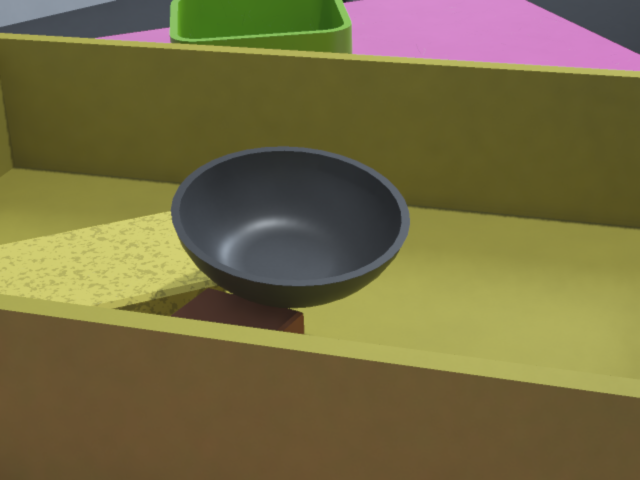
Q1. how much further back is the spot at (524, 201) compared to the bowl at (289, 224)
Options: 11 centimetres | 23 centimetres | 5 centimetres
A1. 11 centimetres

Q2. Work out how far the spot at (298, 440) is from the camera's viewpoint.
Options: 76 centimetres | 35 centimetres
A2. 35 centimetres

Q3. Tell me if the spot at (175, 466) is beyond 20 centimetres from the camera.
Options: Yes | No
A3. Yes

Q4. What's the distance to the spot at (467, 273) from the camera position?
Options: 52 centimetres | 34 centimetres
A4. 52 centimetres

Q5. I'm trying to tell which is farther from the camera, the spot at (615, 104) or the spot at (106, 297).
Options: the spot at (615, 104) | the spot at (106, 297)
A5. the spot at (615, 104)

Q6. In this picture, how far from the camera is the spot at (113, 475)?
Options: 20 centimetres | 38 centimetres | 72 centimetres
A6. 38 centimetres

